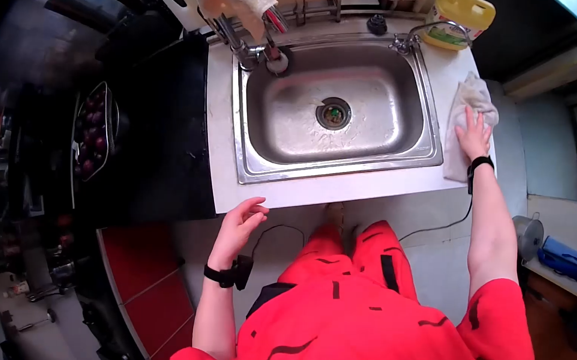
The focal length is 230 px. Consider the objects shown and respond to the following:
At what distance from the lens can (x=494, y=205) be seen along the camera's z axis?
10.91 inches

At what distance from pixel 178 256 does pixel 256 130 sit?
1.266m

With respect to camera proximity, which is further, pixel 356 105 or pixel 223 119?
pixel 356 105

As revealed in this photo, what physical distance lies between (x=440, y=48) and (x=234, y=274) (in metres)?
0.781

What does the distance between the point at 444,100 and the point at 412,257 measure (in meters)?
1.052

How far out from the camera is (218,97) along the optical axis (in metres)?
0.587

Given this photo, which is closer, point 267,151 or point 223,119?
point 223,119

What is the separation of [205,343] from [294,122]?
0.634m

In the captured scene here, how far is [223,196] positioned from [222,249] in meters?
0.213

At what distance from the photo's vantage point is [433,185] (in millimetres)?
497

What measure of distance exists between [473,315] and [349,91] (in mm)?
679

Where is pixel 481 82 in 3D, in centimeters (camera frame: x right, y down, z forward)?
(53.9, -29.7, 44.4)

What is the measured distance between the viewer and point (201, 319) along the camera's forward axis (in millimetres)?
342

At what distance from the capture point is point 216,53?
23.14 inches

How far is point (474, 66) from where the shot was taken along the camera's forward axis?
0.447 meters

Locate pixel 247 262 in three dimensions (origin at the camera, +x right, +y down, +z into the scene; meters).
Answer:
(-0.083, 0.162, 0.435)

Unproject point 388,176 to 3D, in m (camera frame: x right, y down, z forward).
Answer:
(0.237, -0.011, 0.515)

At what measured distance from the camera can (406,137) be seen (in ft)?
1.991

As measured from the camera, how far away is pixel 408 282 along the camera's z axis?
480 millimetres

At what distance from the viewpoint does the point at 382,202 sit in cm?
121.1
